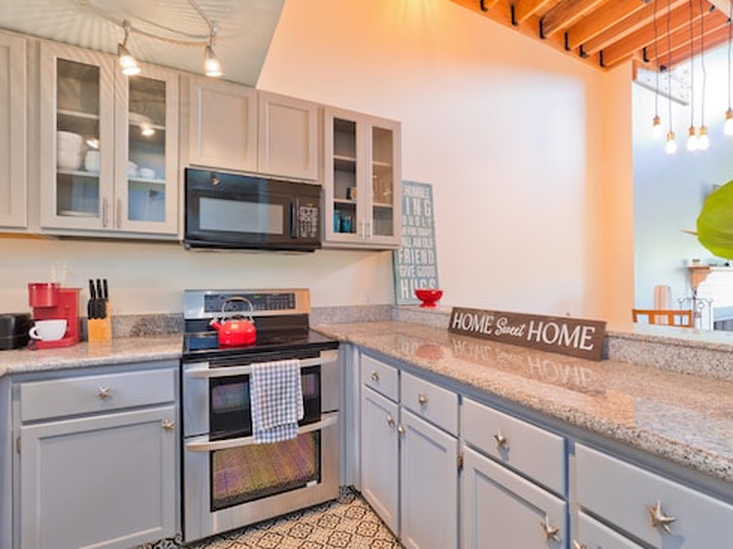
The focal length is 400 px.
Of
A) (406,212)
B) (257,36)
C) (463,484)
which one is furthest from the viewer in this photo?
(406,212)

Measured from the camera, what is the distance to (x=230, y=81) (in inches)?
86.9

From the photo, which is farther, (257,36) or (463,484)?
(257,36)

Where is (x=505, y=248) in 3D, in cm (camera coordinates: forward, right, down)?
(358, 129, -24)

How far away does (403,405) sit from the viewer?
1.60 meters

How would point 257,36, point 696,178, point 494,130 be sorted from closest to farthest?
1. point 257,36
2. point 494,130
3. point 696,178

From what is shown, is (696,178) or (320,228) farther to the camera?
(696,178)

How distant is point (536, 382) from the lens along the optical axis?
3.57 ft

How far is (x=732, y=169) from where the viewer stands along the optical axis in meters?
5.02

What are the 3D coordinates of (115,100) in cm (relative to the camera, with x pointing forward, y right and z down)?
(200, -119, -83)

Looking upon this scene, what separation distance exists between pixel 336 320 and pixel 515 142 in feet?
8.10

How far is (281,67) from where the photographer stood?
2738 millimetres

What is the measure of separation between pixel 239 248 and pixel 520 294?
8.56 feet

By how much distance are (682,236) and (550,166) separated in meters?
1.93

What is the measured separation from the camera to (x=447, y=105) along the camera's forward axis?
3366 mm

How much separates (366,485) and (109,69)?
93.8 inches

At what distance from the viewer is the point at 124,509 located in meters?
1.68

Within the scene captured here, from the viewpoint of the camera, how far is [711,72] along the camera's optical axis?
4684mm

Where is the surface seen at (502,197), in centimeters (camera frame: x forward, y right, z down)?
(361, 127, -71)

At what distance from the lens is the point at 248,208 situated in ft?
7.15

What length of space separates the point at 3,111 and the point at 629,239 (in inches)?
192

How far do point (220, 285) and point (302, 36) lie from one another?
5.93 feet

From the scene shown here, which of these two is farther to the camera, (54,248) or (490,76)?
(490,76)
